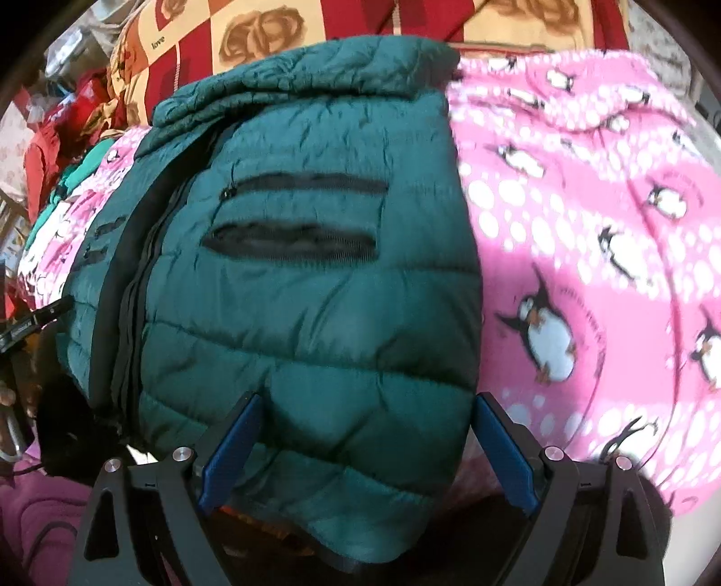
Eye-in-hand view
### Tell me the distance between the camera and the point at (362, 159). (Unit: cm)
about 15.0cm

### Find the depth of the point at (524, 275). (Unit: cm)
about 13.4cm

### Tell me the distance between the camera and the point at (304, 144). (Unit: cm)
about 16.8cm

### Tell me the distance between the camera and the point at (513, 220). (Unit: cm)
about 14.4cm

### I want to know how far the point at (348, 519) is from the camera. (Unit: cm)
about 8.9cm

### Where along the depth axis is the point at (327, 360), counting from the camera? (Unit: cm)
about 11.1cm

